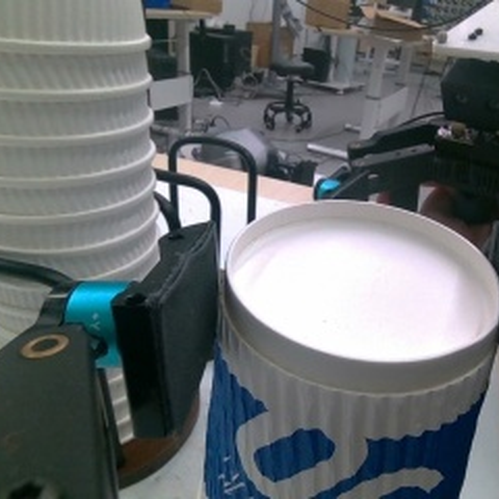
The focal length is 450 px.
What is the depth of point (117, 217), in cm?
18.4
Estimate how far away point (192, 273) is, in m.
0.086
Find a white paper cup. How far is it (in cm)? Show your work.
Pixel: (360, 300)
Edge pixels: (219, 342), (490, 370)
Apparent size = sqrt((490 - 219)**2 + (370 - 342)**2) = 272 px
Real size ~ 5.3 cm
Depth = focal length * real size / apparent size = 450 * 5.3 / 272 = 8.8 cm
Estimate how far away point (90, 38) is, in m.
0.153
